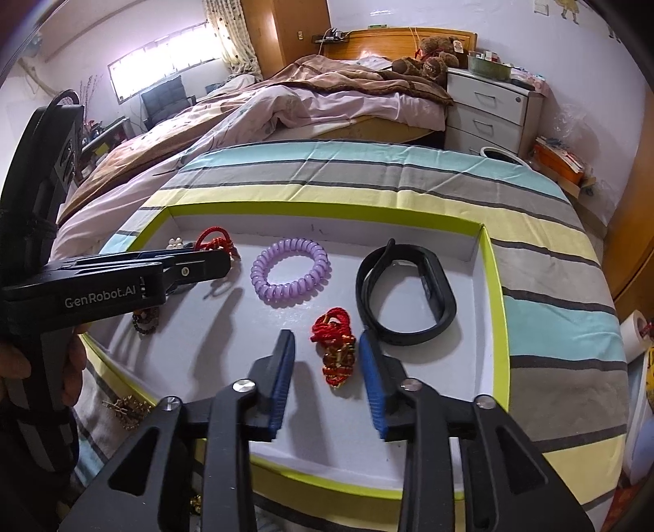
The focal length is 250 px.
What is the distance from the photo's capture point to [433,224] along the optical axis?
15.0 centimetres

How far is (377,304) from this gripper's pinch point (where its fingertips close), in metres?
0.04

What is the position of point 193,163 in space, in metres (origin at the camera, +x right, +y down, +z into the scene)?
(-0.228, -0.192, 0.364)

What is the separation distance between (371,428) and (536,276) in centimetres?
16.1

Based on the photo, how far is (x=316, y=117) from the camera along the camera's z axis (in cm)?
73.6

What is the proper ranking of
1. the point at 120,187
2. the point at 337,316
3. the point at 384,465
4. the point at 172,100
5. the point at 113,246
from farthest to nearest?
the point at 172,100, the point at 120,187, the point at 113,246, the point at 337,316, the point at 384,465

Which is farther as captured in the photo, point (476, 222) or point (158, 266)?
point (476, 222)

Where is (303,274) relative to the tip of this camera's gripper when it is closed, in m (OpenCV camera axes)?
(-0.016, -0.037, 0.041)

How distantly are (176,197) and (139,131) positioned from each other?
2.59 meters

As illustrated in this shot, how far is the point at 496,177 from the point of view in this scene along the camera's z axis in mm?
223

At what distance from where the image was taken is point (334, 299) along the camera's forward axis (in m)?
0.15

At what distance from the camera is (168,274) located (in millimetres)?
114

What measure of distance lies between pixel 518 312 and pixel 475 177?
169mm

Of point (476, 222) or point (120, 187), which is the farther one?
point (120, 187)

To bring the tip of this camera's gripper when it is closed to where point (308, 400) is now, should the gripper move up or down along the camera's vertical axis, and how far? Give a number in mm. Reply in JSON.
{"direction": "down", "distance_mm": 28}

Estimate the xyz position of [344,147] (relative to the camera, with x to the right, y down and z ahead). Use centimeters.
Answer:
(2.6, -16.3, 29.4)

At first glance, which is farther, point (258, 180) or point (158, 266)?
point (258, 180)

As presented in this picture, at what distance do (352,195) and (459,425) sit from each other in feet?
0.68

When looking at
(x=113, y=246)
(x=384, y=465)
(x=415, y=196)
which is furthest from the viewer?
(x=113, y=246)

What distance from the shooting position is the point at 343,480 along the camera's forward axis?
8.7cm

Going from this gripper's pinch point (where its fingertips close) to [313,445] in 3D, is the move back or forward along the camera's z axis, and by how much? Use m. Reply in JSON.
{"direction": "back", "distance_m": 0.027}

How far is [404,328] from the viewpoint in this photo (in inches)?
5.35

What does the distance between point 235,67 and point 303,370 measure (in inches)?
117.74

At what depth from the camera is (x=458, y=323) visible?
13.2cm

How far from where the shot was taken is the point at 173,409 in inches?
2.43

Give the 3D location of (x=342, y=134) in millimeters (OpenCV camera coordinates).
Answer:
(60, -486, 775)

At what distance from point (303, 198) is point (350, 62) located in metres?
1.87
